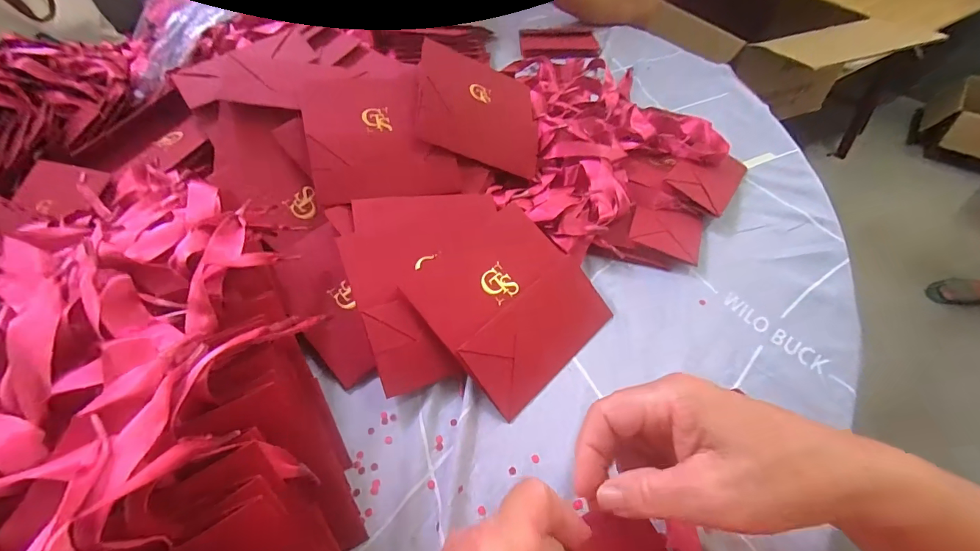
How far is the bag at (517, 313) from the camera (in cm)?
36.0
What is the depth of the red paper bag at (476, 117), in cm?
46.3
